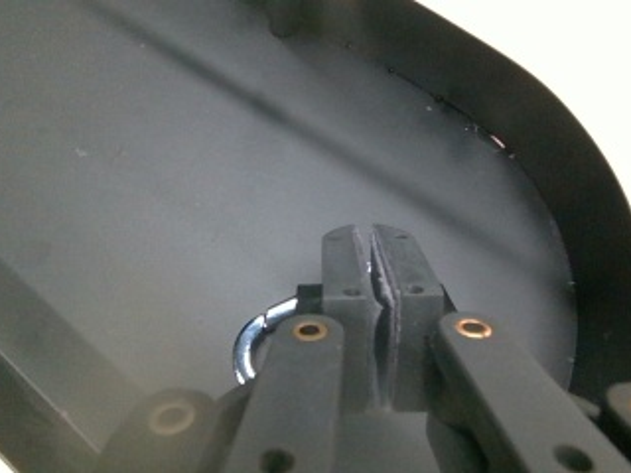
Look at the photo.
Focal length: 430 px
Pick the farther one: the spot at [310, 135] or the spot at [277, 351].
The more distant is the spot at [310, 135].
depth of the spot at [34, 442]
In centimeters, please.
That's 9.8 cm.
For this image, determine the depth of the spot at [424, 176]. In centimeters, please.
It's 14.1 cm away.
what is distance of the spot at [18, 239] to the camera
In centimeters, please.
It's about 13.3 cm away.
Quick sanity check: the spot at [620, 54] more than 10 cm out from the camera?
Yes.
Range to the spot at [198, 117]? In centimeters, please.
Depth: 15.0 cm.
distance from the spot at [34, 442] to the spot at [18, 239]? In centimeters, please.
roughly 6.4 cm
